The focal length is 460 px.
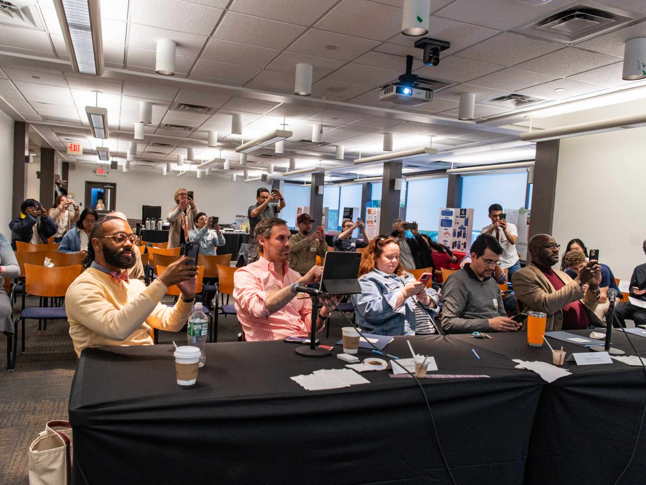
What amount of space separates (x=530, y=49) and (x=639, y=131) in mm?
3014

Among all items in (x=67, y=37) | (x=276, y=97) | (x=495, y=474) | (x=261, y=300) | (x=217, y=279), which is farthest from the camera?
(x=276, y=97)

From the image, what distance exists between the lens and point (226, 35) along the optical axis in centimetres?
459

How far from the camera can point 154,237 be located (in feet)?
35.5

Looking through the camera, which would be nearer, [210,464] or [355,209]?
[210,464]

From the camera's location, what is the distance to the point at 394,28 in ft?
13.9

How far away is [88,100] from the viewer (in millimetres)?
7415

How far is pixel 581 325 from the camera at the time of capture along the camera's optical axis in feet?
10.7

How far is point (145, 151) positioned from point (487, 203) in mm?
10139

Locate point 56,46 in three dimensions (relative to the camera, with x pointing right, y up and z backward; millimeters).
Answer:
(-2977, 2184, -5036)

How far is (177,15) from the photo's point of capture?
13.7 feet

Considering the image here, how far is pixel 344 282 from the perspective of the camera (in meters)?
2.12

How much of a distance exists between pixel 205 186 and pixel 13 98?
13272mm

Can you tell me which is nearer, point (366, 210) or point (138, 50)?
point (138, 50)

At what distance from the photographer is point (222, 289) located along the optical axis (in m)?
4.38

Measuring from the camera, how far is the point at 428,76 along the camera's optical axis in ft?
18.3

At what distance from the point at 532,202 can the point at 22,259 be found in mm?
7642

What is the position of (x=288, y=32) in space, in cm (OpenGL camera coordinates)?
(-34, 202, -444)

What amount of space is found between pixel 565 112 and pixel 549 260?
5.02 metres

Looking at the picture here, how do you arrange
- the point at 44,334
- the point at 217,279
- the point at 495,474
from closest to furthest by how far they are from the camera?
the point at 495,474, the point at 44,334, the point at 217,279

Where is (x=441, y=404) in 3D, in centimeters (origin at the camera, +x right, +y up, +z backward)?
(40, -55, -158)

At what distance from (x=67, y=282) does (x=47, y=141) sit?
10.5 metres

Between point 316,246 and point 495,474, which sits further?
point 316,246
